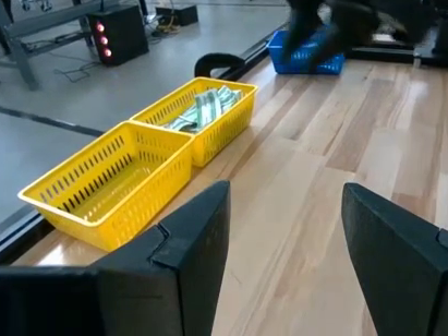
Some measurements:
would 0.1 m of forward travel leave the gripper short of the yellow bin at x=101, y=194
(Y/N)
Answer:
Y
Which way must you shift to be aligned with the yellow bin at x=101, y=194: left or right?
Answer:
left
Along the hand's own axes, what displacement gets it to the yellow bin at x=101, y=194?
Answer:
left 0.196 m, down 0.144 m, forward 0.274 m
